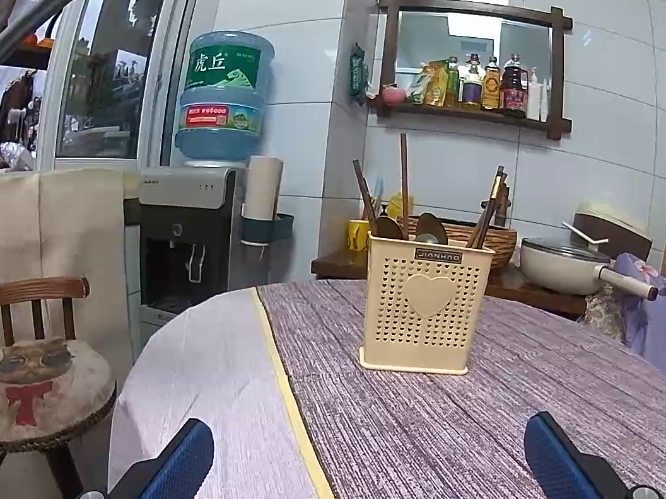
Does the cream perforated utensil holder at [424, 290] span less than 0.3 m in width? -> yes
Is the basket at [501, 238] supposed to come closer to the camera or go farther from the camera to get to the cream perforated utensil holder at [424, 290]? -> closer
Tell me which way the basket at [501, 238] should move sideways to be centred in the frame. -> left
